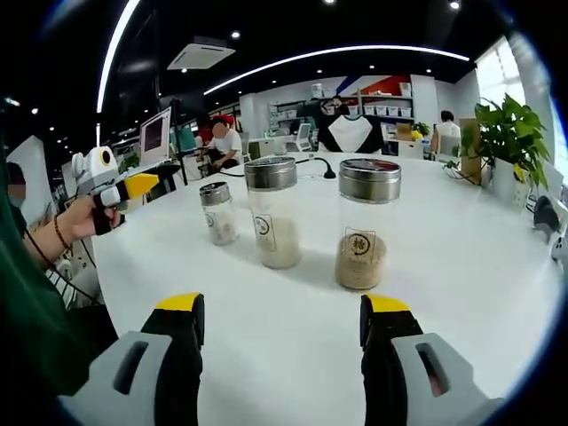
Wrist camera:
Ranking the brown-filled bottle near (366, 224) and the spot at (215, 77) by distance from the camera, which comes out farther?
[A] the spot at (215, 77) [B] the brown-filled bottle near (366, 224)
=> [A] the spot at (215, 77)
How far away from the viewer does the spot at (293, 148) sit?
[A] 711 centimetres [B] 341 centimetres [C] 1027 centimetres [D] 493 centimetres
=> [B] 341 centimetres
Estimate the camera's range to the spot at (429, 227).
[A] 16 centimetres [B] 24 centimetres [C] 10 centimetres
=> [B] 24 centimetres
How far does the spot at (257, 133) lie from the point of view of this shot?
[A] 326 centimetres [B] 575 centimetres
=> [B] 575 centimetres
From this vantage point, how far off is the spot at (128, 240)?
[A] 31 centimetres [B] 49 centimetres
=> [A] 31 centimetres
